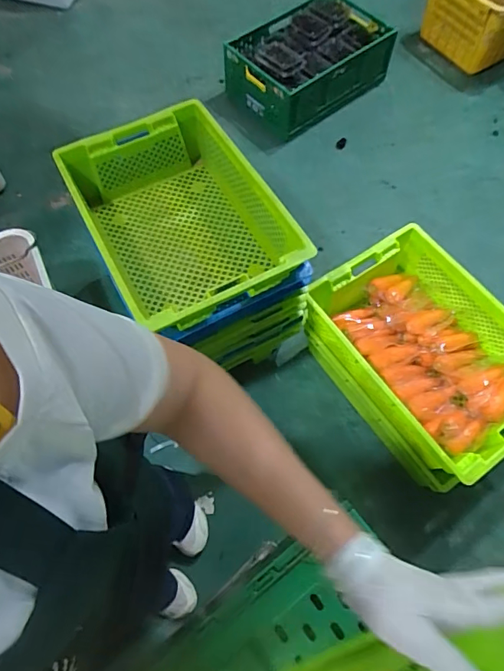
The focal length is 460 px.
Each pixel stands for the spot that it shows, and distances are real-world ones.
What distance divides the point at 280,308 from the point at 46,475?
90.7 cm

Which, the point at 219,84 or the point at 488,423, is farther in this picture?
the point at 219,84

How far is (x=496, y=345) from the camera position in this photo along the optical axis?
4.116ft

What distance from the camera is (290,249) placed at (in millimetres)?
1071

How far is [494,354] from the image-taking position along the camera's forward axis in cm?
126.2

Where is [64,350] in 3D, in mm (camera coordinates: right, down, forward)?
(-102, 8, 249)

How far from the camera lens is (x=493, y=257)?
66.27 inches

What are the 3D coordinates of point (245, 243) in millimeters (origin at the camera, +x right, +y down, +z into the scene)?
(-17, -247, 1222)

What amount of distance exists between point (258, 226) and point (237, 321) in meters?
0.281

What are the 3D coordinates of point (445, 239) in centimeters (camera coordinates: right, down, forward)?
(74.5, -37.1, 175.4)

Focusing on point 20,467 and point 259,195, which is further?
point 259,195

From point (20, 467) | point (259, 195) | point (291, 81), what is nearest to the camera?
point (20, 467)

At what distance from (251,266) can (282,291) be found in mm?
186

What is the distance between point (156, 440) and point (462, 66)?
7.853 ft

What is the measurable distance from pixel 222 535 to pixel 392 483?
1.737 ft

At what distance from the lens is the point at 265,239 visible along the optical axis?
1.167 m

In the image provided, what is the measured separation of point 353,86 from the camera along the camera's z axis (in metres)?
1.985

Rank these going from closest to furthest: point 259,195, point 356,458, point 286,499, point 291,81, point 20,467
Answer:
point 20,467 < point 286,499 < point 259,195 < point 356,458 < point 291,81

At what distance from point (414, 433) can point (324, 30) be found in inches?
69.46

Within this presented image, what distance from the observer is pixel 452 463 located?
1020 mm

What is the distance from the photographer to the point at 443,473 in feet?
3.751

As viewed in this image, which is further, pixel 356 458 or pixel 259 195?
pixel 356 458

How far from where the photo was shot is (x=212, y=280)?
127.9cm
